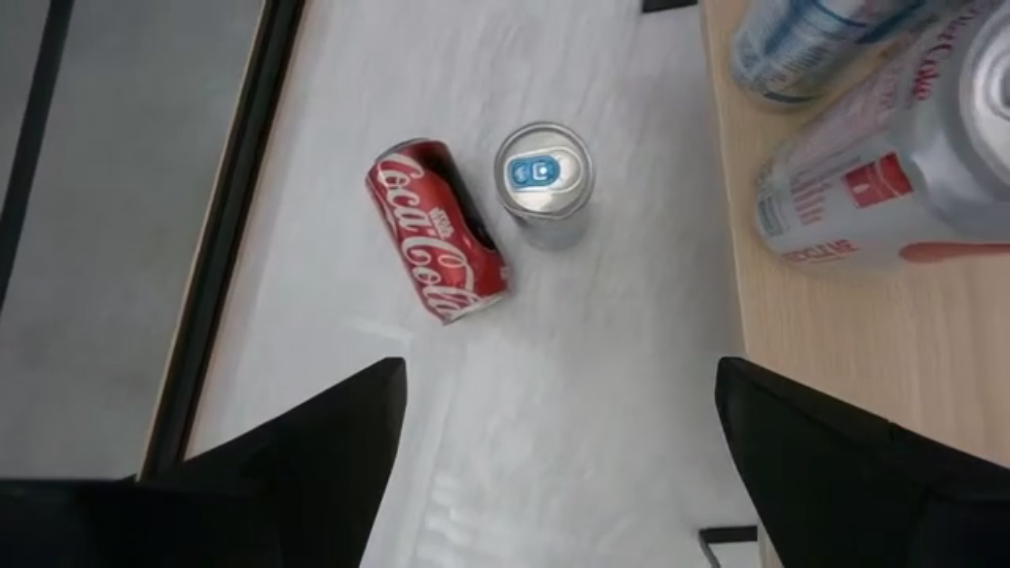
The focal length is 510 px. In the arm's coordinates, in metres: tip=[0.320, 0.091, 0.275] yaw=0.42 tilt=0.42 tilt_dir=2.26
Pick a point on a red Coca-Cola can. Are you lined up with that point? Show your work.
Red Coca-Cola can: pixel (450, 254)
Where the gripper would land: (569, 335)
Error right in the picture ~ -0.076 m
Error up in the picture ~ 0.054 m
Picture right, in the arm's axes = (cos(yaw), sin(yaw)) = (cos(0.42), sin(0.42)) = (0.913, 0.408)
Picture up, in the arm's axes = (-sin(yaw), cos(yaw)) = (-0.408, 0.913)
Move = error right * picture right + error up * picture up = -0.076 * (0.913, 0.408) + 0.054 * (-0.408, 0.913) = (-0.091, 0.018) m
Goal = tip + move = (0.320, 0.091) + (-0.091, 0.018) = (0.229, 0.109) m
Length of the move = sqrt((-0.091)**2 + 0.018**2) = 0.093 m
Lined up (within 0.02 m)? 0.093 >= 0.02, so no
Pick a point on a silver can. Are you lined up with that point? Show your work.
Silver can: pixel (545, 174)
Where the gripper would land: (569, 335)
Error right in the picture ~ -0.009 m
Error up in the picture ~ 0.085 m
Picture right, in the arm's axes = (cos(yaw), sin(yaw)) = (cos(0.42), sin(0.42)) = (0.913, 0.408)
Picture up, in the arm's axes = (-sin(yaw), cos(yaw)) = (-0.408, 0.913)
Move = error right * picture right + error up * picture up = -0.009 * (0.913, 0.408) + 0.085 * (-0.408, 0.913) = (-0.043, 0.074) m
Goal = tip + move = (0.320, 0.091) + (-0.043, 0.074) = (0.277, 0.165) m
Length of the move = sqrt((-0.043)**2 + 0.074**2) = 0.086 m
Lined up (within 0.02 m)? 0.086 >= 0.02, so no
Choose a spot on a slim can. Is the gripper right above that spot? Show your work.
Slim can: pixel (800, 38)
Where the gripper would land: (569, 335)
Error right in the picture ~ 0.086 m
Error up in the picture ~ 0.111 m
Picture right, in the arm's axes = (cos(yaw), sin(yaw)) = (cos(0.42), sin(0.42)) = (0.913, 0.408)
Picture up, in the arm's axes = (-sin(yaw), cos(yaw)) = (-0.408, 0.913)
Move = error right * picture right + error up * picture up = 0.086 * (0.913, 0.408) + 0.111 * (-0.408, 0.913) = (0.033, 0.136) m
Goal = tip + move = (0.320, 0.091) + (0.033, 0.136) = (0.353, 0.227) m
Length of the move = sqrt(0.033**2 + 0.136**2) = 0.140 m
Lined up (within 0.02 m)? 0.140 >= 0.02, so no
